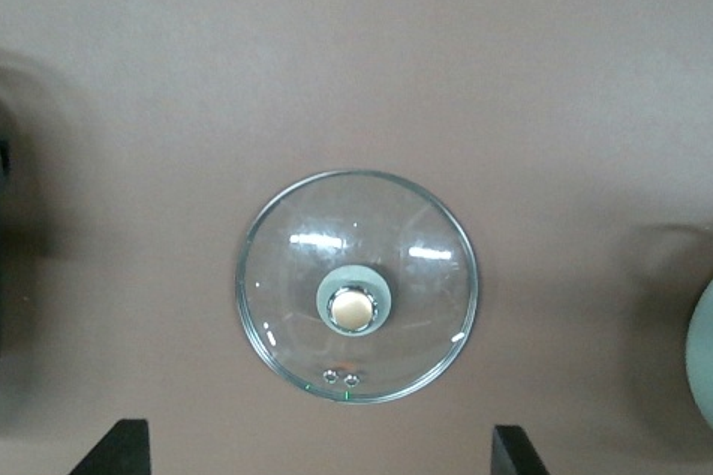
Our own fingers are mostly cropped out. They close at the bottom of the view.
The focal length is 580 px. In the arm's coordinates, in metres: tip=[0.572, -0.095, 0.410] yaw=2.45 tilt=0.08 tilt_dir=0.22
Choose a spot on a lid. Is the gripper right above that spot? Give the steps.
Lid: at (357, 288)
Going straight down, the gripper lands at: (369, 235)
Offset right in the image ≈ -0.011 m
Offset up in the image ≈ -0.040 m
Image right, in the arm's axes = (cos(yaw), sin(yaw)) = (cos(2.45), sin(2.45)) = (-0.770, 0.638)
Image up, in the arm's axes = (-sin(yaw), cos(yaw)) = (-0.638, -0.770)
Move = offset right · image right + offset up · image up = -0.011 · (-0.770, 0.638) + (-0.040) · (-0.638, -0.770) = (0.034, 0.024) m
Goal = tip + move = (0.572, -0.095) + (0.034, 0.024) = (0.606, -0.071) m
Distance to move = √(0.034² + 0.024²) = 0.042 m
Lined up (within 0.02 m)? 0.042 ≥ 0.02, so no
